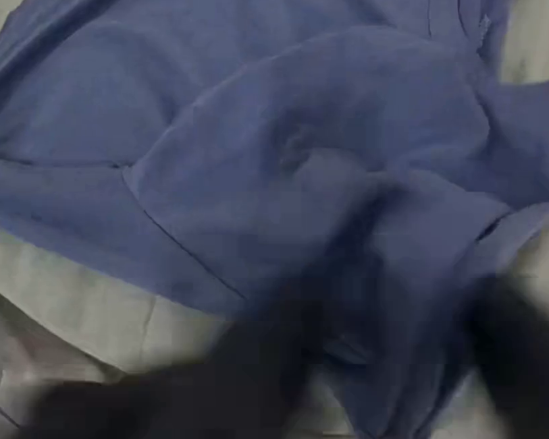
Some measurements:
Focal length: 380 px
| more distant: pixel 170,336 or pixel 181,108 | pixel 181,108 |
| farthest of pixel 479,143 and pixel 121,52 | pixel 121,52 |
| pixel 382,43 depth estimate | 19.7 centimeters |
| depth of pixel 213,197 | 22.5 centimeters |
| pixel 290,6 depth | 22.8 centimeters |
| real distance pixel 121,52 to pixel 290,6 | 13.0 centimeters |
